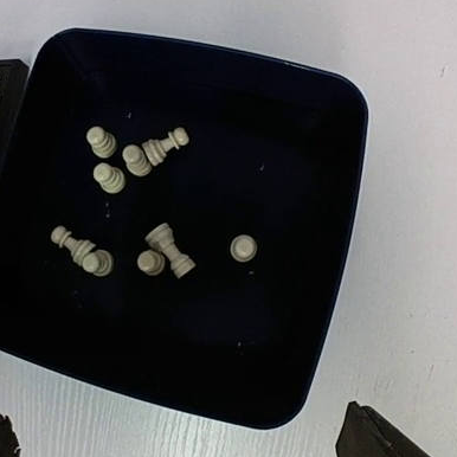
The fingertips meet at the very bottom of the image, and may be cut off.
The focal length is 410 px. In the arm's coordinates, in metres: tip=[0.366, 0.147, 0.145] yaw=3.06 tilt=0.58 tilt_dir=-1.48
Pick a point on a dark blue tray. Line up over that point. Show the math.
Dark blue tray: pixel (220, 343)
Where the gripper would land: (205, 344)
Offset right in the image ≈ 0.009 m
Offset up in the image ≈ 0.001 m
Image right, in the arm's axes = (cos(yaw), sin(yaw)) = (cos(3.06), sin(3.06)) = (-0.997, 0.082)
Image up, in the arm's axes = (-sin(yaw), cos(yaw)) = (-0.082, -0.997)
Move = offset right · image right + offset up · image up = 0.009 · (-0.997, 0.082) + 0.001 · (-0.082, -0.997) = (-0.009, 0.000) m
New position = tip + move = (0.366, 0.147) + (-0.009, 0.000) = (0.357, 0.147) m
Distance to move = √((-0.009)² + 0.000²) = 0.009 m
Lined up before the move (within 0.02 m)? 0.009 < 0.02, so yes
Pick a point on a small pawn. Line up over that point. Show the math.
Small pawn: pixel (108, 175)
Where the gripper would land: (205, 344)
Offset right in the image ≈ -0.052 m
Offset up in the image ≈ 0.099 m
Image right, in the arm's axes = (cos(yaw), sin(yaw)) = (cos(3.06), sin(3.06)) = (-0.997, 0.082)
Image up, in the arm's axes = (-sin(yaw), cos(yaw)) = (-0.082, -0.997)
Move = offset right · image right + offset up · image up = -0.052 · (-0.997, 0.082) + 0.099 · (-0.082, -0.997) = (0.044, -0.103) m
New position = tip + move = (0.366, 0.147) + (0.044, -0.103) = (0.410, 0.044) m
Distance to move = √(0.044² + (-0.103)²) = 0.112 m
Lined up before the move (within 0.02 m)? 0.112 ≥ 0.02, so no
